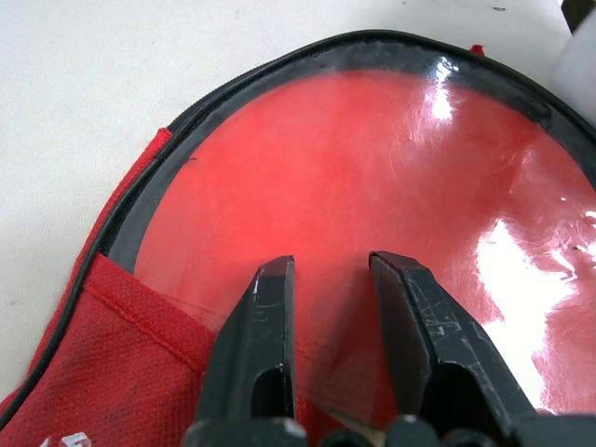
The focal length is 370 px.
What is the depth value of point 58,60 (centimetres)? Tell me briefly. Point 58,60 appears at a camera distance of 15.5 centimetres.
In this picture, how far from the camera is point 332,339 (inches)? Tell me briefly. The z-distance from the camera to point 332,339 is 3.8 inches.
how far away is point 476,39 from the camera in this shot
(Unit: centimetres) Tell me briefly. The camera sees point 476,39 at a depth of 17.7 centimetres.
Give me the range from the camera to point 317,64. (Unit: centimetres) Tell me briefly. Point 317,64 appears at a camera distance of 14.3 centimetres.
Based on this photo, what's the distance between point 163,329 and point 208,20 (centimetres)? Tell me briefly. The distance of point 163,329 from point 208,20 is about 14.8 centimetres.
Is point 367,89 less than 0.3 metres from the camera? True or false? true
